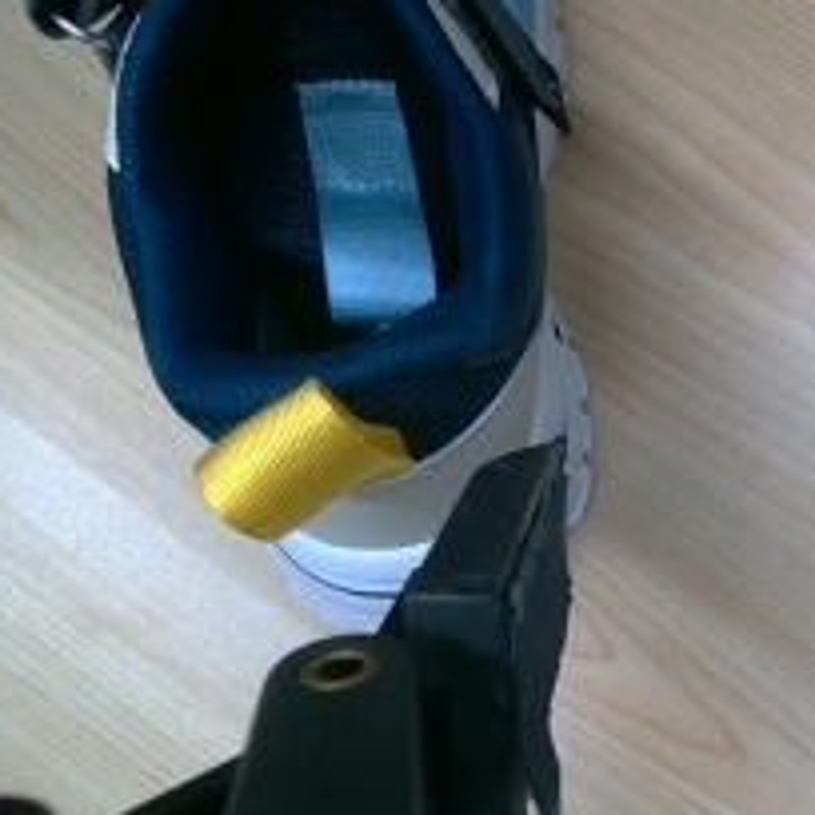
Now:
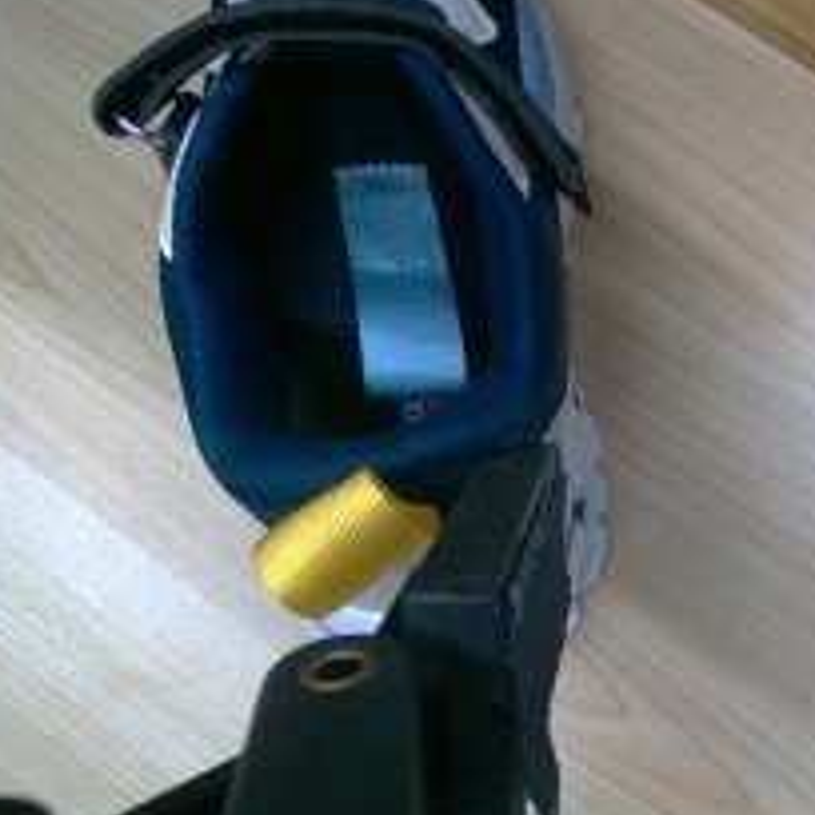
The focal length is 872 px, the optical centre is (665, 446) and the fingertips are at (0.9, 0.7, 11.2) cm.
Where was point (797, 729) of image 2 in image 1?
[787, 672]
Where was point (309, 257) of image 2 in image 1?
[272, 177]
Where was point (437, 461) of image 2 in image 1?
[394, 376]
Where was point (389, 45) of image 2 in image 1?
out of view
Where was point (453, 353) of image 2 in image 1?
[422, 274]
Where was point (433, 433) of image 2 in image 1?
[390, 348]
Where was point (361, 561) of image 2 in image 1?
[312, 480]
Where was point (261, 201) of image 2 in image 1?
[219, 115]
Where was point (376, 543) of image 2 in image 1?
[327, 461]
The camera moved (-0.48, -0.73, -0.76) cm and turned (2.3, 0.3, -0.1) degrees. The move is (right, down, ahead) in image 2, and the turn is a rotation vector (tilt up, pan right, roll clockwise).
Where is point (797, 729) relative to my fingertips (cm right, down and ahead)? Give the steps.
Same point in image 1: (787, 672)
Lens distortion: small
With the camera's turn undone = (787, 672) rotated by (-2.3, -0.3, 0.1) degrees = (783, 710)
Shift in y = 710 - 729 = -19 px
Pixels from centre = 710 - 446 = 264 px
Depth = (focal length · move down - pixels from centre · move ahead) / shift = (872 · (-0.73) - 264 · (-0.76)) / (-19) = (-636.56 - (-200.64)) / (-19) = -435.92 / (-19) = 22.9 cm
Right of the camera = (x - centre x) · depth / focal length = (797 - 665) · 22.9 / 872 = 3.5 cm
Down from the camera = (y - centre y) · depth / focal length = (729 - 446) · 22.9 / 872 = 7.4 cm
Offset = (right, down, depth) - fingertips = (3.5, 7.4, 22.9) - (0.9, 0.7, 11.2) = (2.6, 6.7, 11.7) cm
Between the fingers? no
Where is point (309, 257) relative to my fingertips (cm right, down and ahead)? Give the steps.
Same point in image 1: (272, 177)
Lens distortion: small
With the camera's turn undone = (272, 177) rotated by (-2.3, -0.3, 0.1) degrees = (271, 214)
Shift in y = 214 - 257 = -43 px
Pixels from centre = 214 - 446 = -232 px
Depth = (focal length · move down - pixels from centre · move ahead) / shift = (872 · (-0.73) - (-232) · (-0.76)) / (-43) = (-636.56 - 176.32) / (-43) = -812.88 / (-43) = 18.9 cm
Right of the camera = (x - centre x) · depth / focal length = (309 - 665) · 18.9 / 872 = -7.7 cm
Down from the camera = (y - centre y) · depth / focal length = (257 - 446) · 18.9 / 872 = -4.1 cm
Offset = (right, down, depth) - fingertips = (-7.7, -4.1, 18.9) - (0.9, 0.7, 11.2) = (-8.6, -4.8, 7.7) cm
Between the fingers? no
